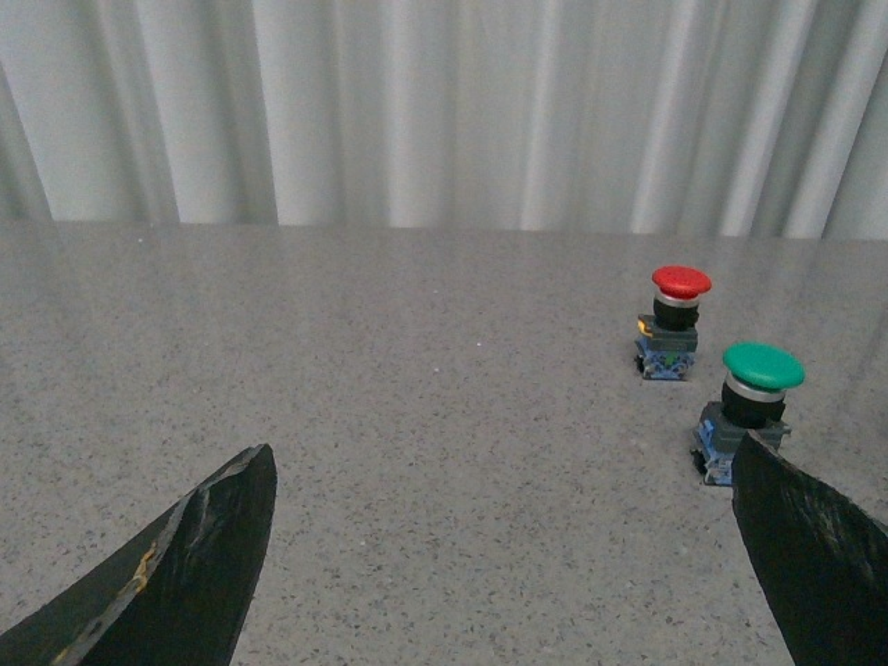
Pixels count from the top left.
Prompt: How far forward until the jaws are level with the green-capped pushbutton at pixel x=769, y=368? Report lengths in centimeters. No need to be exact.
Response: 15 cm

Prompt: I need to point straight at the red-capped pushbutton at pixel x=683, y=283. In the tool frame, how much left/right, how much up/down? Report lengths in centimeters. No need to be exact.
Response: 15 cm right, 8 cm down

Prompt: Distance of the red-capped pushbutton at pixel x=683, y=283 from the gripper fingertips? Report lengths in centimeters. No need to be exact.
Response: 31 cm

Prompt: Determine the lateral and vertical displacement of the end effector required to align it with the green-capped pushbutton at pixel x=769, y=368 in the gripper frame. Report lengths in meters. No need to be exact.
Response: 0.15 m right, 0.08 m down

